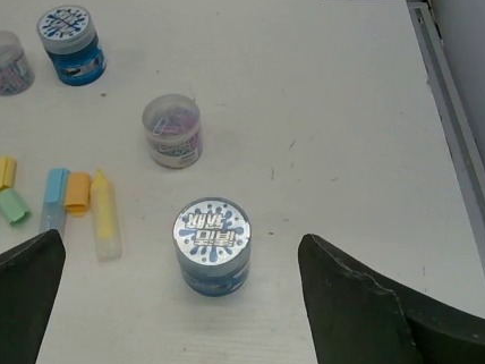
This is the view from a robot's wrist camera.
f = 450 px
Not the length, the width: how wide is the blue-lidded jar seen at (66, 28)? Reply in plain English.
Best guess: 60 mm.
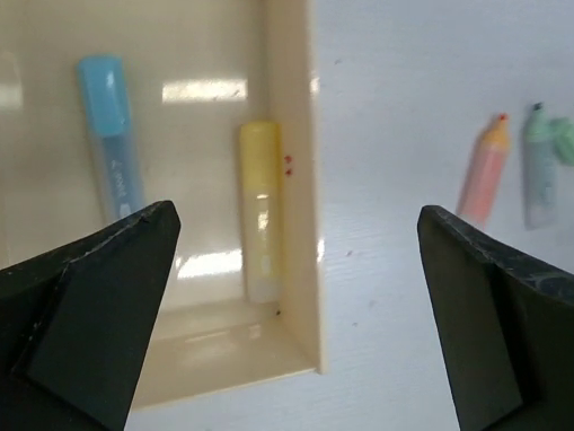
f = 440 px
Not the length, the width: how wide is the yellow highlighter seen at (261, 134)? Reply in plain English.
Best guess: 24 mm.
